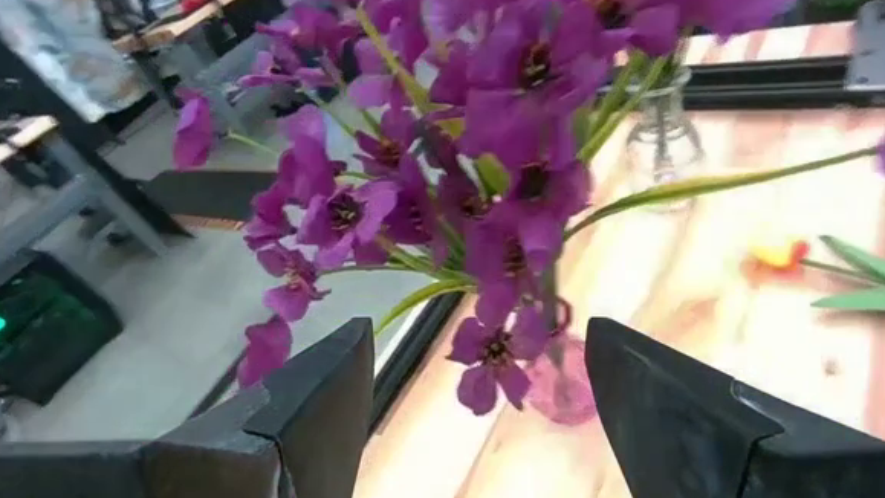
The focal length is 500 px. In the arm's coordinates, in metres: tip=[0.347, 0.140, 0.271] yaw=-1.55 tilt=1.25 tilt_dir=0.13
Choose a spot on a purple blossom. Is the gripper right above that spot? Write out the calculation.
Purple blossom: at (492, 349)
Spot straight below the gripper: below the image
Error right in the image: about -0.004 m
Error up in the image: about 0.023 m
Image right, in the arm's axes = (cos(yaw), sin(yaw)) = (cos(-1.55), sin(-1.55)) = (0.021, -1.000)
Image up, in the arm's axes = (-sin(yaw), cos(yaw)) = (1.000, 0.021)
Move = error right * image right + error up * image up = -0.004 * (0.021, -1.000) + 0.023 * (1.000, 0.021) = (0.023, 0.004) m
Target = tip + move = (0.347, 0.140) + (0.023, 0.004) = (0.370, 0.144) m
Distance to move = sqrt(0.023^2 + 0.004^2) = 0.023 m
Lined up (within 0.02 m)? 0.023 >= 0.02, so no
